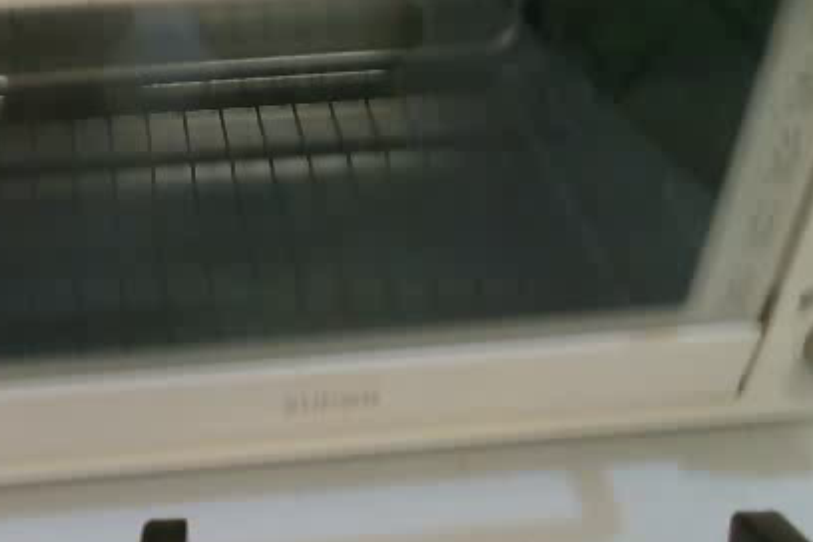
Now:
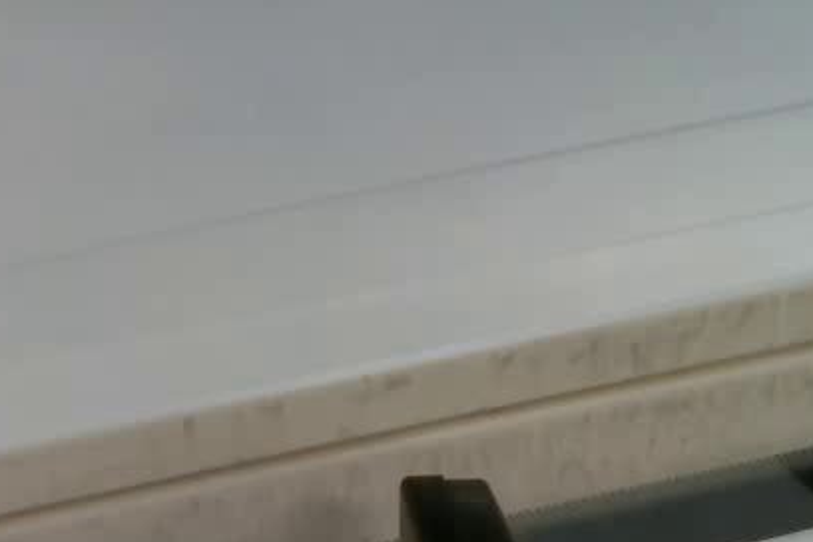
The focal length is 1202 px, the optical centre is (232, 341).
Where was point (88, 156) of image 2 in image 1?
out of view
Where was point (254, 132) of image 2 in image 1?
out of view
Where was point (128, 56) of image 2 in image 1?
out of view
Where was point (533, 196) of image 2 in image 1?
out of view
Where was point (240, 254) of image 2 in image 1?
out of view
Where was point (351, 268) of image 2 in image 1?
out of view
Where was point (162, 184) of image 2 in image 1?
out of view
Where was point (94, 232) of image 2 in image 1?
out of view
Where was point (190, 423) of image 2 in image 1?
out of view
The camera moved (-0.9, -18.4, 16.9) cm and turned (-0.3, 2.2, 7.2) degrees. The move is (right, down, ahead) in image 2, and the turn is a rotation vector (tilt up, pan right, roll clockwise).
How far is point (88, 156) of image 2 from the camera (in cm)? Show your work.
Match in image 1: out of view, so can't triangulate
Estimated depth: about 30.4 cm
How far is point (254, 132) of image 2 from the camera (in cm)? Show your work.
Match in image 1: out of view, so can't triangulate
Estimated depth: about 30.6 cm
